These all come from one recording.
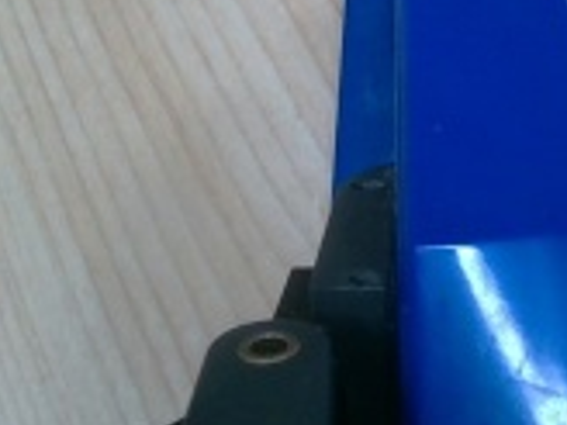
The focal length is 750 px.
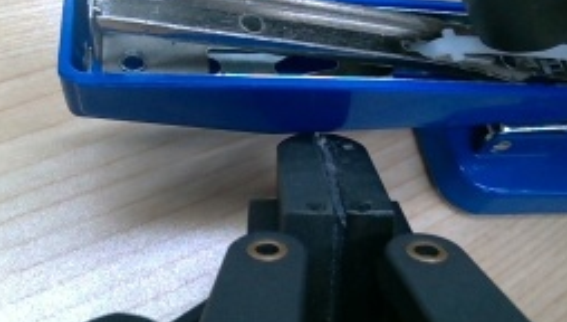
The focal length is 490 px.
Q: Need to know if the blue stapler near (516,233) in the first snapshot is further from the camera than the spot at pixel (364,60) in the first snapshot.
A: no
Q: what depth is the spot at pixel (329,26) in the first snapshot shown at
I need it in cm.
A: The camera is 15.6cm from the spot at pixel (329,26) in the first snapshot shown.
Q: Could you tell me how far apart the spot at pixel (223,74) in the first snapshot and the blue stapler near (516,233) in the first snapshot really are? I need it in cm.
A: Looks like 9.5cm.
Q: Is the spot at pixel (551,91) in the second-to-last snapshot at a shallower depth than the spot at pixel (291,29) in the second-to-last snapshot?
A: yes
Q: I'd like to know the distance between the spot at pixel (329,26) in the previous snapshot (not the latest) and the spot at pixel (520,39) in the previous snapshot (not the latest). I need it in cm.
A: They're about 7.0cm apart.
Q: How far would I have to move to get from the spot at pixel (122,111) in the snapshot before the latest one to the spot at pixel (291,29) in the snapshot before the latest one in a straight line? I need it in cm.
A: Around 3.8cm.
